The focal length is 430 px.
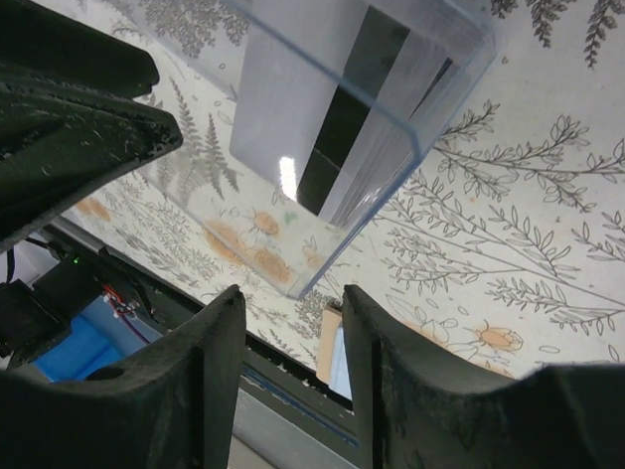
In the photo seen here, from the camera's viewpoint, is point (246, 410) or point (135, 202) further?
point (246, 410)

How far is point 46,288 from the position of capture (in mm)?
479

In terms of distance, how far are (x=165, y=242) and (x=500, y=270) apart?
27.3 centimetres

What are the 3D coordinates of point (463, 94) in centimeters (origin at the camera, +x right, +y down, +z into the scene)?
(4.9, -4.6, 14.2)

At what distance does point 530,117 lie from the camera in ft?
0.451

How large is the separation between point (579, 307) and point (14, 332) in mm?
501

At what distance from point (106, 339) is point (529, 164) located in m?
0.836

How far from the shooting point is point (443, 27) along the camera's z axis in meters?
0.133

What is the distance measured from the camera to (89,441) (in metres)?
0.045

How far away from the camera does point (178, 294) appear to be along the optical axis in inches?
17.60

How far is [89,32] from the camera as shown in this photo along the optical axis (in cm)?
14.2

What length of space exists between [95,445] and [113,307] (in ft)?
2.048

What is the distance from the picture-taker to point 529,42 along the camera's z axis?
4.90 inches

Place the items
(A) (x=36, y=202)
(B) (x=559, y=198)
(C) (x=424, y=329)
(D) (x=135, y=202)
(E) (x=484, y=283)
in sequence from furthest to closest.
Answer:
(D) (x=135, y=202), (C) (x=424, y=329), (E) (x=484, y=283), (B) (x=559, y=198), (A) (x=36, y=202)

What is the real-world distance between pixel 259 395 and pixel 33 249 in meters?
0.412

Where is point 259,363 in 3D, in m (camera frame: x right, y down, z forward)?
(-0.053, 0.127, 0.423)

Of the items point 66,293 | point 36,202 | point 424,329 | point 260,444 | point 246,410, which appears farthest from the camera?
point 260,444

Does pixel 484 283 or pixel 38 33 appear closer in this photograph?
pixel 38 33

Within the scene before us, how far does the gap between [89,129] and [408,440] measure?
113mm

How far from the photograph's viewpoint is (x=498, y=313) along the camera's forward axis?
200mm

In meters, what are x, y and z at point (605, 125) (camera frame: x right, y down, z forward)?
(0.085, -0.032, 0.128)

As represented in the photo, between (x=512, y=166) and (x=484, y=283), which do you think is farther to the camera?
(x=484, y=283)

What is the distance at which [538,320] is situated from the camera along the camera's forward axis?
18.9cm
